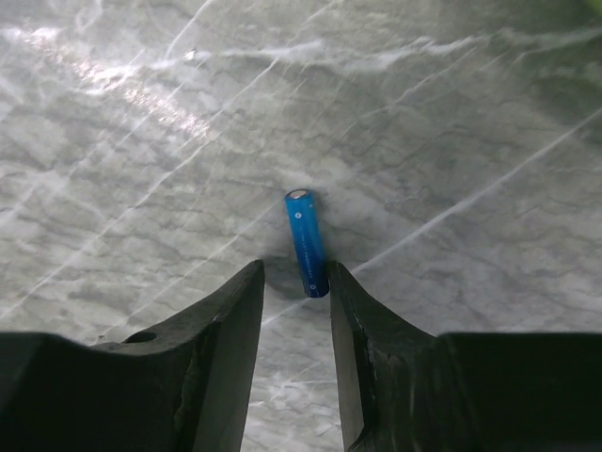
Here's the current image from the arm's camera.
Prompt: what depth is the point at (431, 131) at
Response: Approx. 125 millimetres.

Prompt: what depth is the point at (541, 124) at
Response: Approx. 122 millimetres.

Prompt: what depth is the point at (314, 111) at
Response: Approx. 124 millimetres.

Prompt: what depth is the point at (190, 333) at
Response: Approx. 77 millimetres.

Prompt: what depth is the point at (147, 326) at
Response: Approx. 170 millimetres.

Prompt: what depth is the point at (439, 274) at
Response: Approx. 150 millimetres.

